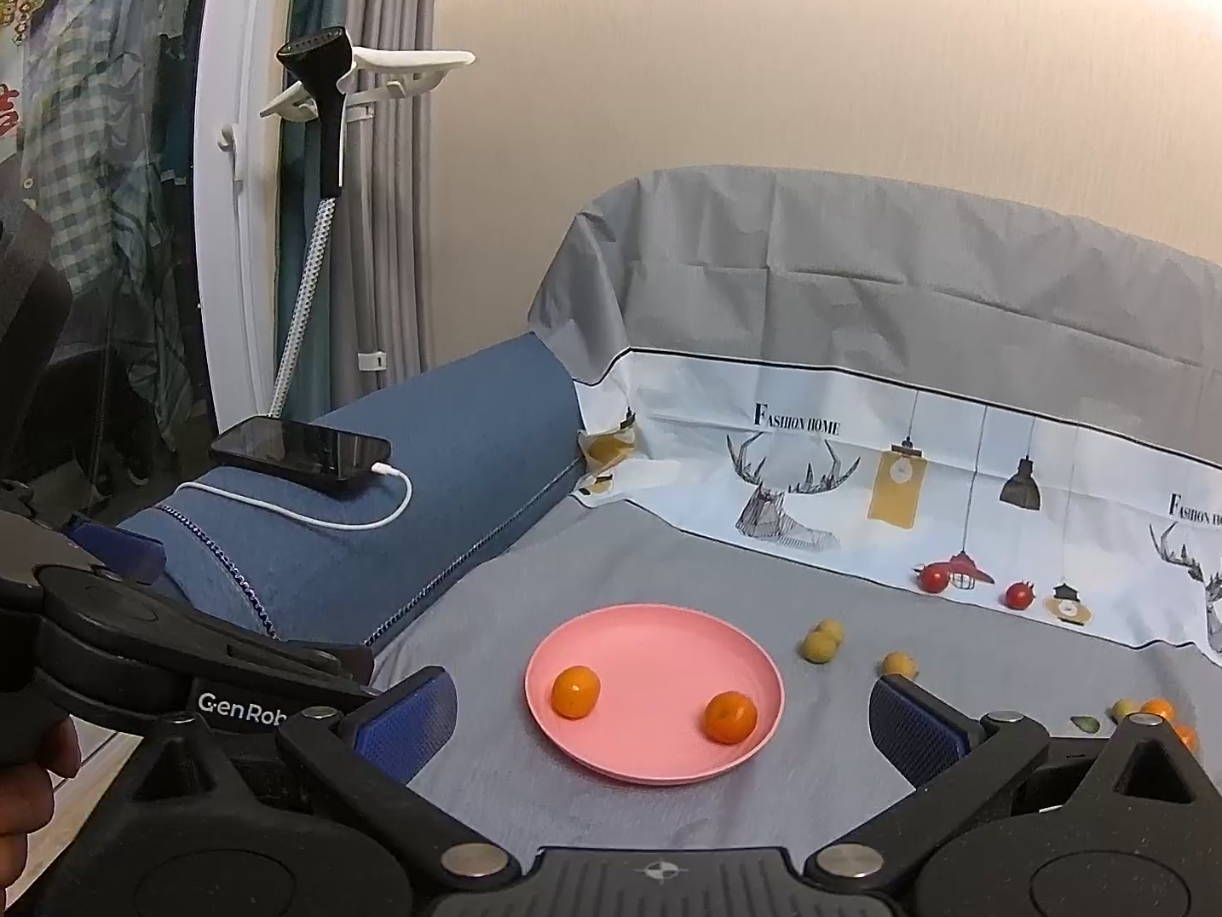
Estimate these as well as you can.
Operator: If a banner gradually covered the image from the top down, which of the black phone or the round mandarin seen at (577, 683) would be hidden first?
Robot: the black phone
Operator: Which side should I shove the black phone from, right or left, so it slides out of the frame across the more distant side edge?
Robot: left
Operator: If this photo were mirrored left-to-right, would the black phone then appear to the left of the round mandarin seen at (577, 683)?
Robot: no
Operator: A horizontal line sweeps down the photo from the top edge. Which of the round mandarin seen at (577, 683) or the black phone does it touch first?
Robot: the black phone
